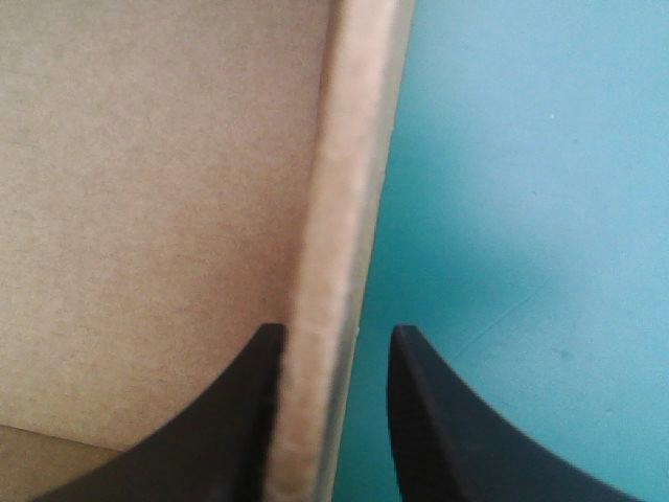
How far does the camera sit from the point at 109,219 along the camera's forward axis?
16.5cm

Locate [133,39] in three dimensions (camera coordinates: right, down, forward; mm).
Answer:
(-60, -56, 155)

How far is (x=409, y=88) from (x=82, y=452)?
15.8cm

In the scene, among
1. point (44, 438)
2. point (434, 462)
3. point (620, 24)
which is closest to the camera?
point (434, 462)

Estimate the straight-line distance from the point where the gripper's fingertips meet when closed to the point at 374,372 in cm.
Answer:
4.4

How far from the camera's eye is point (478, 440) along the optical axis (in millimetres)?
74

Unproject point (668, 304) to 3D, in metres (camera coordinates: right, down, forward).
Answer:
(0.096, 0.022, 0.149)

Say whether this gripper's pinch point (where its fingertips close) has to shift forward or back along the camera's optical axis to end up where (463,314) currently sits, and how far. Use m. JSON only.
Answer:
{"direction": "forward", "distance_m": 0.034}

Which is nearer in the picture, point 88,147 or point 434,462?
point 434,462

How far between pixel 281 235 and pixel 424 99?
0.193 ft

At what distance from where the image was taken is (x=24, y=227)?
0.169 m

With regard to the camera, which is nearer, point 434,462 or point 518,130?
point 434,462

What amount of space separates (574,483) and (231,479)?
42mm

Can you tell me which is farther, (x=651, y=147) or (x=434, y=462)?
(x=651, y=147)

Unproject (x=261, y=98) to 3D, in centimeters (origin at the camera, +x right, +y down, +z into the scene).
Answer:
(-2.1, -3.8, 15.4)

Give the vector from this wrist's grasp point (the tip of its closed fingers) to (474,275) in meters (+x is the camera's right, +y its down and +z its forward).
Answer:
(0.041, -0.017, 0.032)

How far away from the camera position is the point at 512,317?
155 millimetres

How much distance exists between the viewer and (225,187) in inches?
6.27

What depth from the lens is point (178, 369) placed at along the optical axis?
6.69 inches

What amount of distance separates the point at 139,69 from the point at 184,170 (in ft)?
0.107

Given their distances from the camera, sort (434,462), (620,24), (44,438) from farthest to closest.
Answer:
(44,438) > (620,24) > (434,462)

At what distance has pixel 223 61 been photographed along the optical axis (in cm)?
15.3

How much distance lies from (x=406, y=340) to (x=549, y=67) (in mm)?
88

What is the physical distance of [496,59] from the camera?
0.144 metres

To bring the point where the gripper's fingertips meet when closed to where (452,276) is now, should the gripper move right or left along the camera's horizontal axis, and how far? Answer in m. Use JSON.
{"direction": "right", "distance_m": 0.034}

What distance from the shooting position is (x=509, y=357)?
0.157 meters

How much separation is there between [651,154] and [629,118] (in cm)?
1.2
